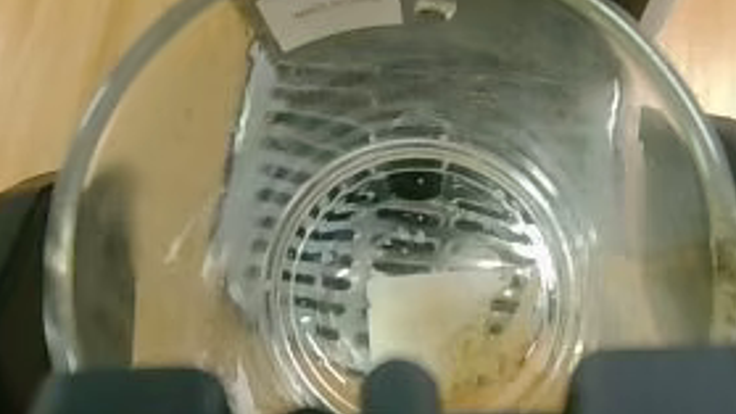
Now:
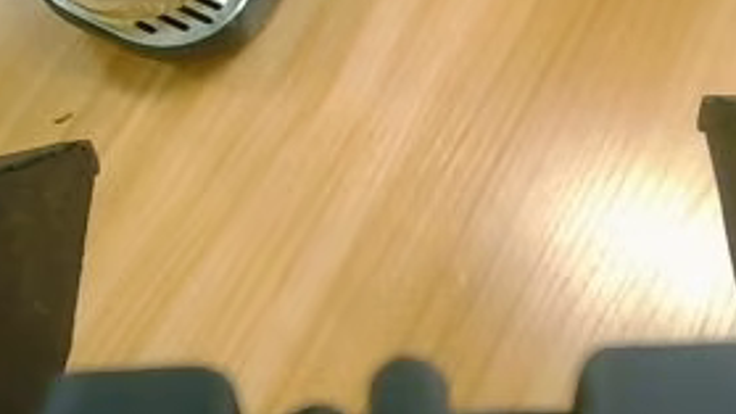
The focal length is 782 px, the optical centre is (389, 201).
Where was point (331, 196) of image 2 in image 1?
out of view
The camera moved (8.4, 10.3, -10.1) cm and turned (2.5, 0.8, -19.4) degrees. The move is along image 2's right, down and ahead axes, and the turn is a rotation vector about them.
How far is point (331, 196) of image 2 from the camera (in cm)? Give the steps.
In image 1: out of view, so can't triangulate
Depth by eye ≈ 27.7 cm
